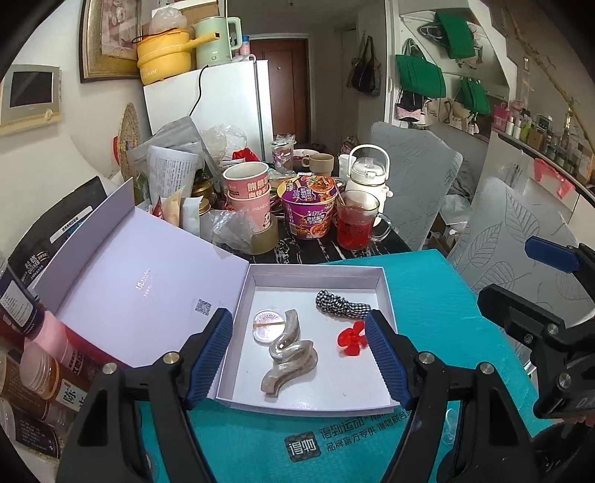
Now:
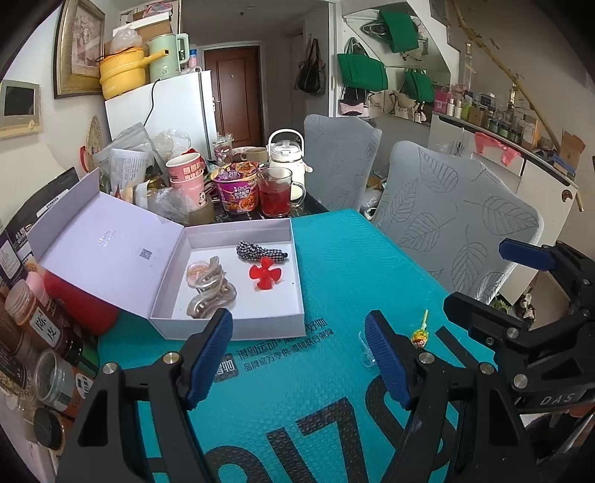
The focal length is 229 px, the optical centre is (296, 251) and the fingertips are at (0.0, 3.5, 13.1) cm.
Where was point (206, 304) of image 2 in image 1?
[286, 378]
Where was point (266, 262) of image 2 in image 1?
[358, 326]
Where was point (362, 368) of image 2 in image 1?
[443, 446]
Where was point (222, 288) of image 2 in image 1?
[305, 358]
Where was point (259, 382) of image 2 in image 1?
[340, 463]
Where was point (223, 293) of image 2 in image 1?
[306, 364]
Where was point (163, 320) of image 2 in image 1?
[230, 401]
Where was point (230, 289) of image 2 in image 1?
[311, 356]
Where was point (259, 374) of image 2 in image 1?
[341, 455]
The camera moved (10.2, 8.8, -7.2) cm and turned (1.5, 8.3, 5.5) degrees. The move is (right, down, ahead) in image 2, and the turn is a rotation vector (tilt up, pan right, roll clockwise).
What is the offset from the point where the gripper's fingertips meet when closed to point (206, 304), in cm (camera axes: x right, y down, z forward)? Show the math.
In image 1: (286, 378)
Lens distortion: too large to triangulate
Depth by eye ≈ 32.4 cm
Right of the camera ≈ -13.7 cm
Down from the camera ≈ 8.1 cm
From the fingertips = (right, down, depth) − fingertips = (-13.7, 8.1, 32.4) − (0.0, 3.5, 13.1) = (-13.7, 4.6, 19.3) cm
Between the fingers? no
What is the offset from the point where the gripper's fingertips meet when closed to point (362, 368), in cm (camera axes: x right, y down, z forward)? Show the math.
In image 1: (443, 446)
Lens distortion: too large to triangulate
Depth by eye ≈ 26.8 cm
Right of the camera ≈ 8.9 cm
Down from the camera ≈ 15.7 cm
From the fingertips = (right, down, depth) − fingertips = (8.9, 15.7, 26.8) − (0.0, 3.5, 13.1) = (8.9, 12.2, 13.7) cm
Between the fingers? no
